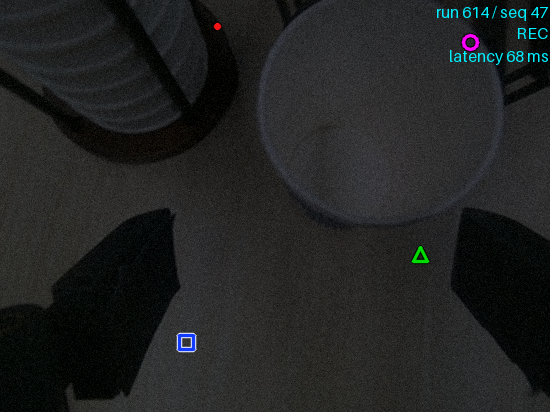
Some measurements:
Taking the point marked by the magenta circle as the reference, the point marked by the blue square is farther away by 3 in.
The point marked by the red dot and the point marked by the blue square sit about 7 in from each other.
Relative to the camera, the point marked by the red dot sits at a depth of 8 in.
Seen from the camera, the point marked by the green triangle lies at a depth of 8 in.
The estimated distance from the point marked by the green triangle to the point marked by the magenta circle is 4 in.
